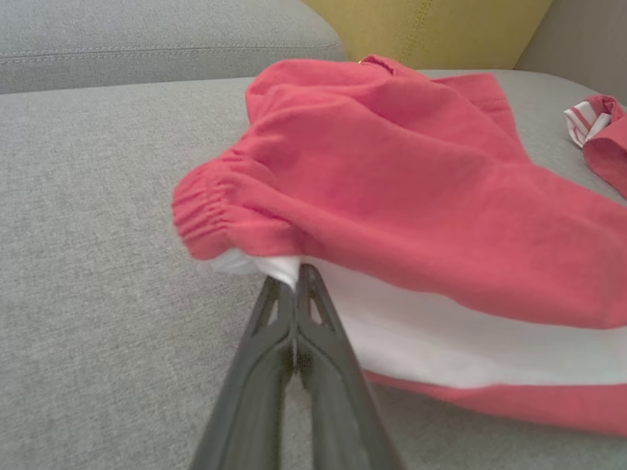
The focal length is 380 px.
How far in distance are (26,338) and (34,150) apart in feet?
0.394

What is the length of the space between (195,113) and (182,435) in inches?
8.09

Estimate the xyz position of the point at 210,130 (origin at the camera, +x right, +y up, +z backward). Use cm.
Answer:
(-6.6, 6.7, -23.9)

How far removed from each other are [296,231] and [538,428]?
5.01 inches

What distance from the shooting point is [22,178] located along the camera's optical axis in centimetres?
17.5

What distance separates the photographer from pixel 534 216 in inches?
5.50

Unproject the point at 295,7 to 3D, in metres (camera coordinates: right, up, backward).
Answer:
(-0.028, 0.354, -0.590)

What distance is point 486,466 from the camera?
13.2cm

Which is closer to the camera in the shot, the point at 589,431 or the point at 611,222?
the point at 589,431

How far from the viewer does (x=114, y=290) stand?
14.2 cm

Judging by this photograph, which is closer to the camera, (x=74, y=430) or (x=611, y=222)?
(x=74, y=430)

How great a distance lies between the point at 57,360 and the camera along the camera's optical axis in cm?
12.0

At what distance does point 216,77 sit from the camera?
1.514ft

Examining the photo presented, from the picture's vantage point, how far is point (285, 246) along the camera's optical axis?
0.097 m

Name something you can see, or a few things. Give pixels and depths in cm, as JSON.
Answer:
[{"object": "yellow backrest", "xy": [416, 1], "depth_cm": 52.6}]

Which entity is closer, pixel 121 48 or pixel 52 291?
pixel 52 291

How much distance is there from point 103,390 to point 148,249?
0.061 metres

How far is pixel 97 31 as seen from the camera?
393mm
